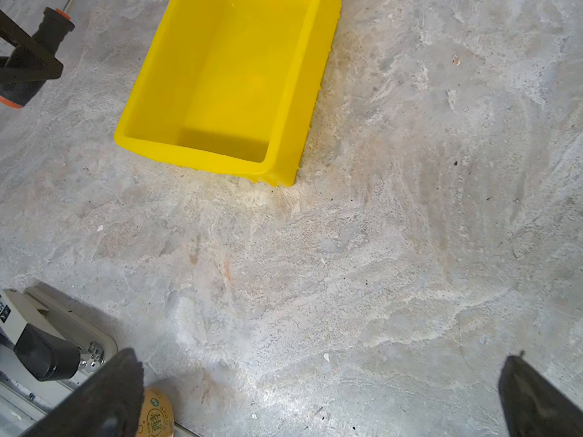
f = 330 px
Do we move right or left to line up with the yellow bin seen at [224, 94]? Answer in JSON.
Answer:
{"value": "left"}
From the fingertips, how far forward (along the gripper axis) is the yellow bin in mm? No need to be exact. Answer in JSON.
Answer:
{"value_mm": 337}
